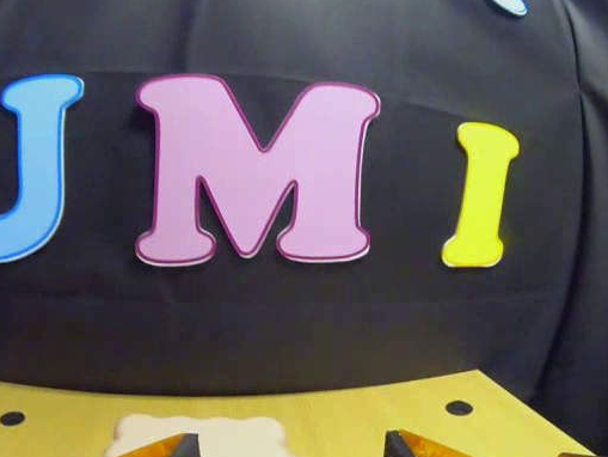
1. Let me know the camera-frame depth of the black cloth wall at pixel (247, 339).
approx. 61.1cm
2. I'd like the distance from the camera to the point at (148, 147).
approx. 50.4cm
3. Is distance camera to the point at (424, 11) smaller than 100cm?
yes
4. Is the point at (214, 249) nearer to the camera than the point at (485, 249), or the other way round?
the point at (214, 249)
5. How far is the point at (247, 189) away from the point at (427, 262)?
approx. 34.3cm
